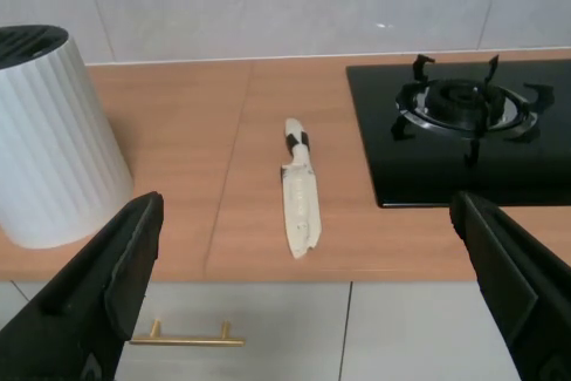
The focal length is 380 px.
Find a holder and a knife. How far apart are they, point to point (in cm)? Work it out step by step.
Holder: pixel (23, 135), depth ≈ 34.6 cm
Knife: pixel (300, 203), depth ≈ 43.2 cm
Gap across the image ≈ 26.4 cm
Depth gap = 43.2 − 34.6 = 8.6 cm
Distance = √(gap across the image² + depth gap²) = √(26.4² + 8.6²) = 27.8 cm
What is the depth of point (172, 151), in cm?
55.2
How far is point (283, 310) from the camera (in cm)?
42.6
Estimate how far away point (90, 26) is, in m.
0.80
